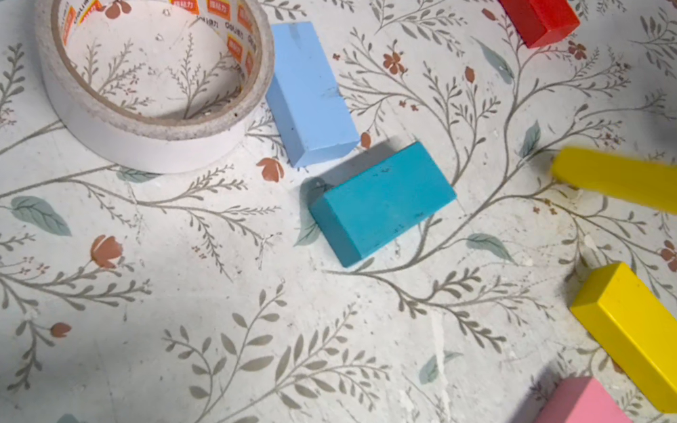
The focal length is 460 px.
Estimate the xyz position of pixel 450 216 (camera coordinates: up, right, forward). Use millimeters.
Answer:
(-3, 49, 235)

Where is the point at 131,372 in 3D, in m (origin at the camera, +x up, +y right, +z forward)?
(-0.052, -0.070, 0.142)

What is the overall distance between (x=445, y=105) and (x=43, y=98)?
19.5 centimetres

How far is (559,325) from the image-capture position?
0.791 ft

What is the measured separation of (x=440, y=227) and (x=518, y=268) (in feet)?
0.143

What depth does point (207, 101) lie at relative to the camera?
0.639ft

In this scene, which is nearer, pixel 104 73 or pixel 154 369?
pixel 154 369

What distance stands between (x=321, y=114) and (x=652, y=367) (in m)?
0.182

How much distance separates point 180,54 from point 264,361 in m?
0.130

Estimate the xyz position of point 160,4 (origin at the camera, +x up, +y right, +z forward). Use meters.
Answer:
(0.090, -0.082, 0.202)

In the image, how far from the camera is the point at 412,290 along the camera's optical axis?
209 millimetres

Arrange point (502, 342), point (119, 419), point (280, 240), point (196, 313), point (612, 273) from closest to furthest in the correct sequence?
point (119, 419) → point (196, 313) → point (280, 240) → point (502, 342) → point (612, 273)

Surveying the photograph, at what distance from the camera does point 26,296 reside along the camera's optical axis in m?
0.134

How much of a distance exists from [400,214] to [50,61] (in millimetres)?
146

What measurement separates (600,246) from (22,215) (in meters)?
0.276

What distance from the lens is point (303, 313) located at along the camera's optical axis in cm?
18.1

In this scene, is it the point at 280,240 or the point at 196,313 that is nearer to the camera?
the point at 196,313

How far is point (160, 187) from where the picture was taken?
0.171m

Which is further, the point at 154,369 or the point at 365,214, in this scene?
the point at 365,214

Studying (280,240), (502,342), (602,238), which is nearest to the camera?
(280,240)

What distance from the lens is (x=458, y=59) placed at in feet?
0.916

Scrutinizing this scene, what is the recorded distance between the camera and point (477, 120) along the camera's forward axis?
267mm

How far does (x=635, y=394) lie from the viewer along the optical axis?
248 mm
